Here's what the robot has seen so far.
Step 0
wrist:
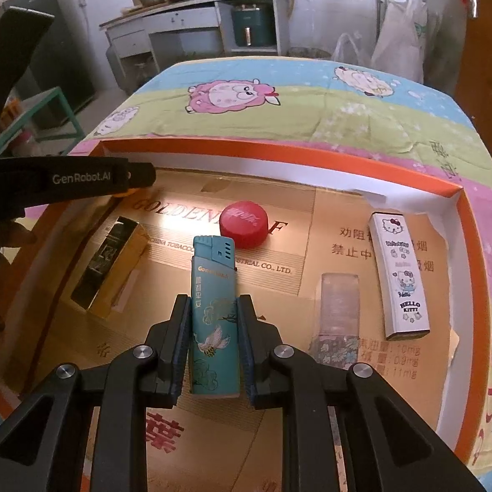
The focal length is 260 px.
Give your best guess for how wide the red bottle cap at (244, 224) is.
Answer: 3 cm
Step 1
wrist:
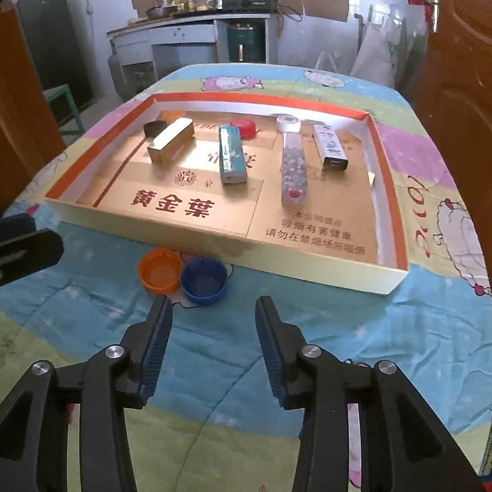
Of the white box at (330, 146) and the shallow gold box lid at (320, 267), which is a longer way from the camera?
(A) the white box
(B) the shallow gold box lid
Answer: A
